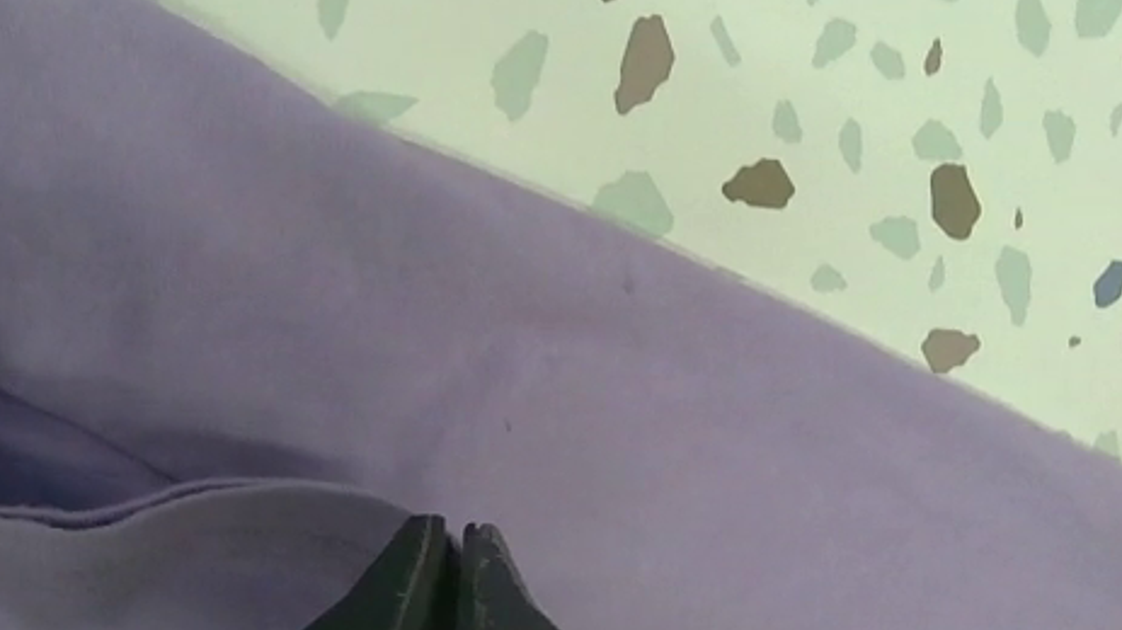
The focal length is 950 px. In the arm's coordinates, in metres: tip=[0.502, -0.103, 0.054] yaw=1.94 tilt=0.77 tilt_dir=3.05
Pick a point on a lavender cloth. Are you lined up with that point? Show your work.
Lavender cloth: pixel (207, 289)
Going straight down, the gripper lands at: (385, 481)
Gap right in the picture ≈ -0.032 m
Gap up in the picture ≈ 0.037 m
Picture right, in the arm's axes = (cos(yaw), sin(yaw)) = (cos(1.94), sin(1.94)) = (-0.361, 0.933)
Picture up, in the arm's axes = (-sin(yaw), cos(yaw)) = (-0.933, -0.361)
Move = gap right × picture right + gap up × picture up = -0.032 × (-0.361, 0.933) + 0.037 × (-0.933, -0.361) = (-0.023, -0.043) m
New position = tip + move = (0.502, -0.103) + (-0.023, -0.043) = (0.479, -0.146) m
Distance to move = √((-0.023)² + (-0.043)²) = 0.049 m
Lined up (within 0.02 m)? 0.049 ≥ 0.02, so no
